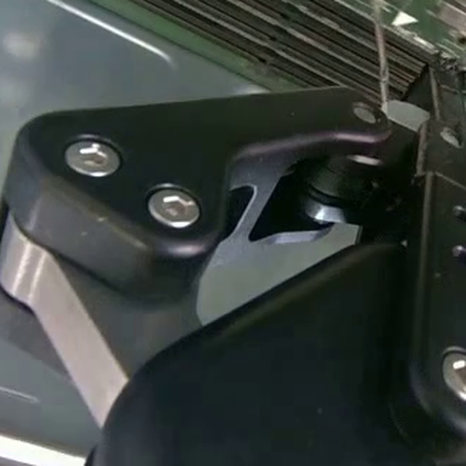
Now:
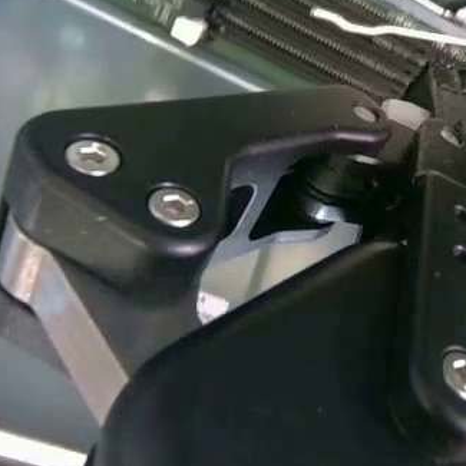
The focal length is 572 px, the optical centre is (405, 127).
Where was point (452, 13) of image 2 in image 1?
out of view
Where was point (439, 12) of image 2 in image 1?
out of view
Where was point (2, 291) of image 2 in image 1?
on the gripper
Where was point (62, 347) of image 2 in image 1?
on the gripper
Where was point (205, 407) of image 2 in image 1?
on the gripper
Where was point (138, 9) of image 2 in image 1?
out of view
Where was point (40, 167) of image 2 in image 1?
on the gripper
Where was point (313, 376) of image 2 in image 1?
on the gripper
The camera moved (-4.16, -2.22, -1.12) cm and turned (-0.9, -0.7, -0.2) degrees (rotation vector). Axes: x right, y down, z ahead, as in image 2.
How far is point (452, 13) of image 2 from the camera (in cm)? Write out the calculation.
Same point in image 1: out of view, so can't triangulate
Depth ≈ 20.4 cm
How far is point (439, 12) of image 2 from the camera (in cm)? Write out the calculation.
Same point in image 1: out of view, so can't triangulate
Depth ≈ 20.5 cm
